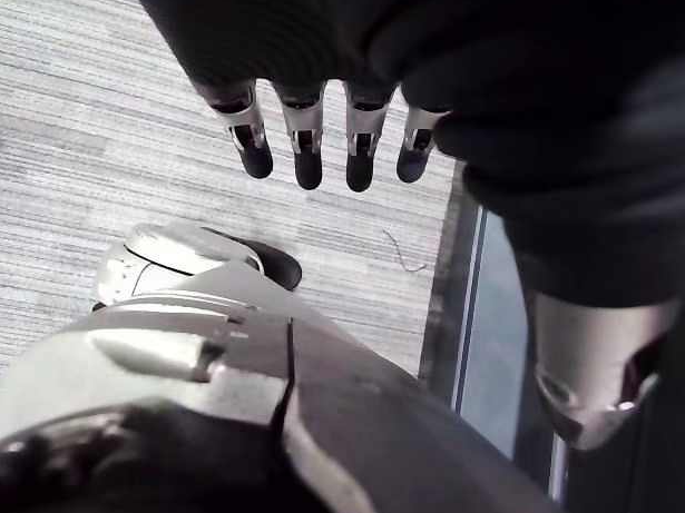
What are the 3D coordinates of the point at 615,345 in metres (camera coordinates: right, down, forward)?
(0.056, 0.018, 0.068)

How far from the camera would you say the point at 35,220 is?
0.512 m

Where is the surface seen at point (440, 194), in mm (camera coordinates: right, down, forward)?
(186, -117, 640)

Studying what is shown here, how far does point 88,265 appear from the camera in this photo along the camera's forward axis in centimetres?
52.0

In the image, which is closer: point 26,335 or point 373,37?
point 373,37

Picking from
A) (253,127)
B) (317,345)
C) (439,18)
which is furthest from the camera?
(253,127)

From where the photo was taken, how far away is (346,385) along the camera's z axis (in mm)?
91

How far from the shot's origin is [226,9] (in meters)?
0.066

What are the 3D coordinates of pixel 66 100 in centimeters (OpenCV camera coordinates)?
(-42.8, -24.1, 53.7)

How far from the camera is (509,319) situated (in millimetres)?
487

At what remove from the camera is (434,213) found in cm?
63.5

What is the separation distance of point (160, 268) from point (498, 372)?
45.4 centimetres

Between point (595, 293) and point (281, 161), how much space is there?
573 millimetres

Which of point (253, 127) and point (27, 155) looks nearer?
point (253, 127)

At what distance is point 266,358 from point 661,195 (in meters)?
0.085

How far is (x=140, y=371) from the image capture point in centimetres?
7.4

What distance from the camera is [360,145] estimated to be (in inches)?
6.11

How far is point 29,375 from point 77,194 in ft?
1.903

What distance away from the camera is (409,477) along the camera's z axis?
67mm

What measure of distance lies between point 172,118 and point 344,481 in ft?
2.076

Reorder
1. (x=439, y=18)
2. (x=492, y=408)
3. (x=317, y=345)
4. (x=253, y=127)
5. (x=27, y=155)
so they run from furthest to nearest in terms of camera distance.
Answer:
1. (x=27, y=155)
2. (x=492, y=408)
3. (x=253, y=127)
4. (x=317, y=345)
5. (x=439, y=18)

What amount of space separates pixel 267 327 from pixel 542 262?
80 millimetres

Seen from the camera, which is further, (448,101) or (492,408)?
(492,408)
